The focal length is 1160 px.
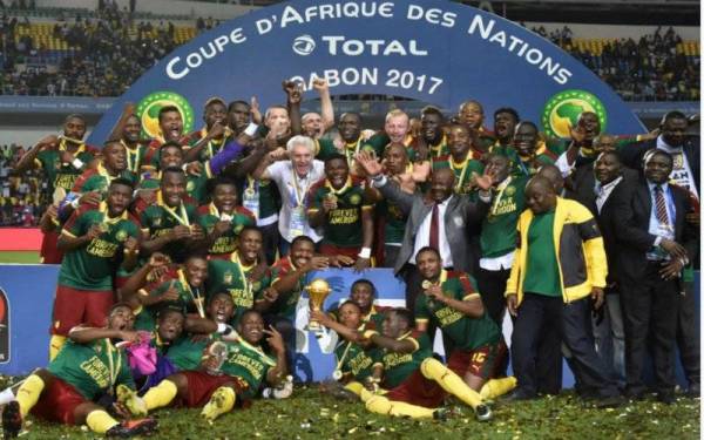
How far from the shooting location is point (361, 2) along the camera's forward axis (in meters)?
12.6

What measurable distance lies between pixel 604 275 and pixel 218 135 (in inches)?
153

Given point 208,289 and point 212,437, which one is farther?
point 208,289

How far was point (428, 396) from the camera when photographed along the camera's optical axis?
823cm

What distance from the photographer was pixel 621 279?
8.77 meters

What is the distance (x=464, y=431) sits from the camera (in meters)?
7.53

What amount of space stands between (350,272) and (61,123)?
26.4 m

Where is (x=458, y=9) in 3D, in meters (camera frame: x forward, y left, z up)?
(12.63, -1.16, 2.29)

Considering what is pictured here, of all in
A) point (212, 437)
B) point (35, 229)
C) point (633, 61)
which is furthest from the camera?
point (633, 61)

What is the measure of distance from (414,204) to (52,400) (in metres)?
3.20

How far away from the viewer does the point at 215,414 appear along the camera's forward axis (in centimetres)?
798

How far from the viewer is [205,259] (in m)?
8.90

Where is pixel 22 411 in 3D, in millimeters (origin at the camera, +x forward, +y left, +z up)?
(7461, 2120, -1232)

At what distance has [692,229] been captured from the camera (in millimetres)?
8953

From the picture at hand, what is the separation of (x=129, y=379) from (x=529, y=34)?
21.4 ft

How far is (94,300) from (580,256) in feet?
12.5

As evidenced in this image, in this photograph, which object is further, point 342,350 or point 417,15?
point 417,15

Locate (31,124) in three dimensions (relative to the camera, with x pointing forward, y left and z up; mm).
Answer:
(33594, 9307, 2756)

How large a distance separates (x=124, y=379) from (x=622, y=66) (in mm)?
28506

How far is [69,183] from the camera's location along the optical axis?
10727 millimetres

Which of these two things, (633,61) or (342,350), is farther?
(633,61)

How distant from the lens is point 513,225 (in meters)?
9.03

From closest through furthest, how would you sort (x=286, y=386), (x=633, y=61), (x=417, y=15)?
(x=286, y=386)
(x=417, y=15)
(x=633, y=61)
